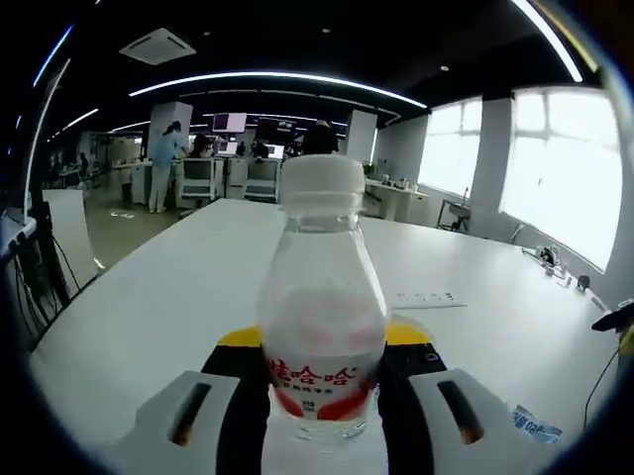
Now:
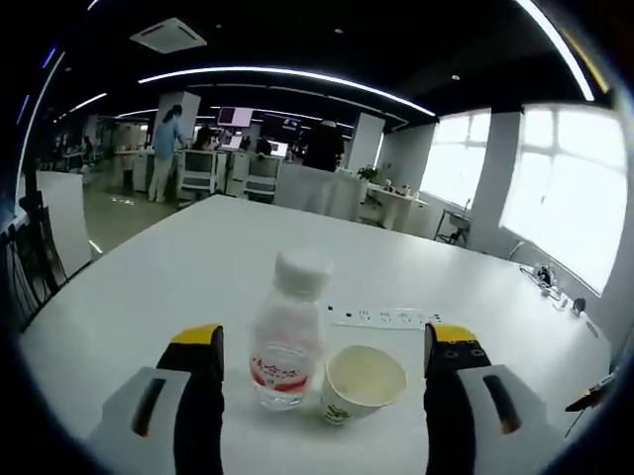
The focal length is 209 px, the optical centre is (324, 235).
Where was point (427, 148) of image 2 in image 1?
[422, 141]
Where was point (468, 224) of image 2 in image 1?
[467, 212]
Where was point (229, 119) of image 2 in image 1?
[223, 125]
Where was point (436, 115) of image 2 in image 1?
[428, 107]
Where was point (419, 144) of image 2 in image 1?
[413, 137]
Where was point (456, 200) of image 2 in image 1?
[454, 189]
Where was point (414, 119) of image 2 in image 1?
[406, 112]
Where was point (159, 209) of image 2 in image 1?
[161, 219]
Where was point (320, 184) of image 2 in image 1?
hidden
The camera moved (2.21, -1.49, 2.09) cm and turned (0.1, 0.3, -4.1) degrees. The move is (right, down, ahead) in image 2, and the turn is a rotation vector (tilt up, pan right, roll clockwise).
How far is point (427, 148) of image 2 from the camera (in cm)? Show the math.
Same point in image 1: (422, 141)
Lens distortion: too large to triangulate
Estimated depth ≈ 385.3 cm
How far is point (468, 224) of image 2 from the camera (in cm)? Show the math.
Same point in image 1: (467, 212)
Lens distortion: too large to triangulate
Estimated depth ≈ 232.0 cm
